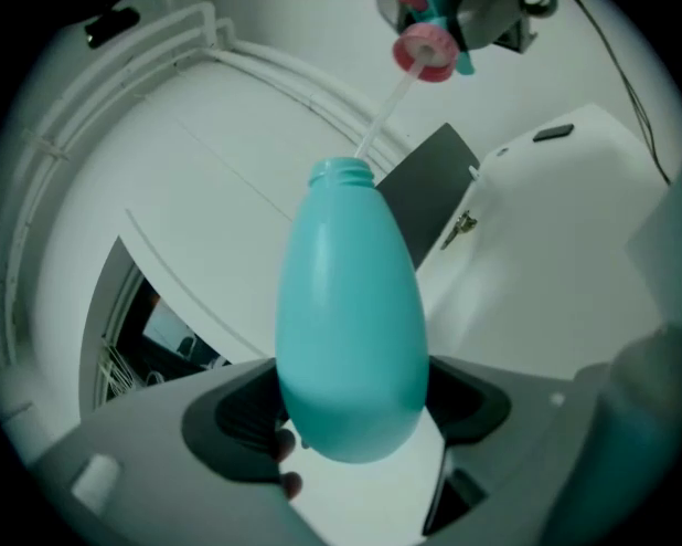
Prompt: Do you have the bottle in sight? Answer in JSON.
Response: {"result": true}

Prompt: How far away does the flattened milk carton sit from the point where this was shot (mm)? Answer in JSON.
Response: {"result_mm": null}

